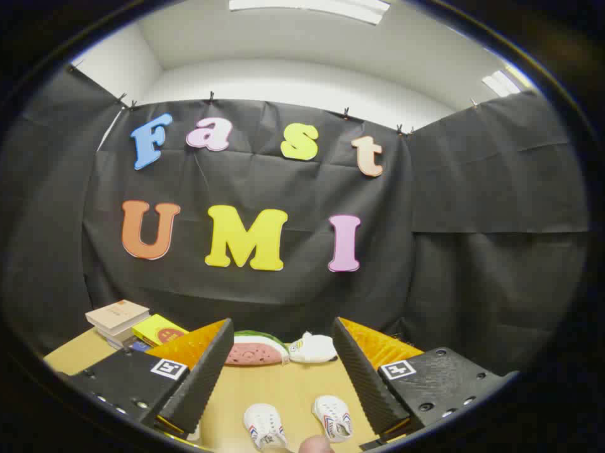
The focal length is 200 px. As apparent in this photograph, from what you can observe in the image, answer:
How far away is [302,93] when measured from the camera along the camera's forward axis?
1026mm

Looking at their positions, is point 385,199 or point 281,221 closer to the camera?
point 281,221

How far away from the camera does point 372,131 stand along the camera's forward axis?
1.092 metres

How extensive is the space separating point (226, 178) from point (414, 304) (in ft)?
4.134

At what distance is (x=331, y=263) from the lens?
3.080 feet

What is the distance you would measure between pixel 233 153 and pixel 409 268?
1.193 m

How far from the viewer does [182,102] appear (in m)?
0.840

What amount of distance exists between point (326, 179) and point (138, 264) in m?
1.053

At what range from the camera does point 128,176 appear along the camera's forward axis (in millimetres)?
753

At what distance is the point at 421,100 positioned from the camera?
1221 millimetres

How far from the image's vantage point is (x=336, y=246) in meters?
0.952

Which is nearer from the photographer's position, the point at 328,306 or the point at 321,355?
the point at 321,355

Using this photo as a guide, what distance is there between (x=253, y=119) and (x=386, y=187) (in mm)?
845

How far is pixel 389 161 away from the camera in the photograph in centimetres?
108.4

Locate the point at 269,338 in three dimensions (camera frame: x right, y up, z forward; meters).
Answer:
(-0.108, -0.441, 0.591)

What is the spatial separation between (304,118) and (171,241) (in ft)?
3.354

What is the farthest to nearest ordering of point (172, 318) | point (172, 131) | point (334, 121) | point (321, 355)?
point (334, 121) → point (172, 131) → point (172, 318) → point (321, 355)

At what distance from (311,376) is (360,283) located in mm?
590

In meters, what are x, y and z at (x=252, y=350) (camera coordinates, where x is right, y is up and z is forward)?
(-0.157, -0.465, 0.531)

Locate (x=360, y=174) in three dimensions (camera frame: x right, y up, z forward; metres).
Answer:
(0.315, 0.323, 1.042)

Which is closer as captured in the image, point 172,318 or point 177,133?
point 172,318

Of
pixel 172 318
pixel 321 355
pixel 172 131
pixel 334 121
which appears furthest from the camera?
pixel 334 121

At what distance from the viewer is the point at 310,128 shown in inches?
39.71
